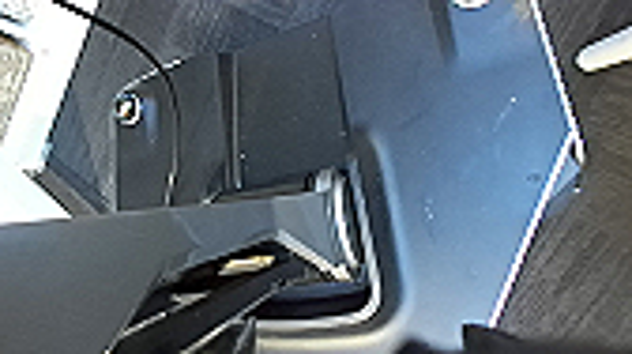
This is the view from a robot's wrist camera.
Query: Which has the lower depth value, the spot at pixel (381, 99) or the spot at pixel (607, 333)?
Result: the spot at pixel (381, 99)
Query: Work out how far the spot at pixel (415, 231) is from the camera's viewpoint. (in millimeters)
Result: 359 mm
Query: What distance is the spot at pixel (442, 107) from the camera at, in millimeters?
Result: 377 mm
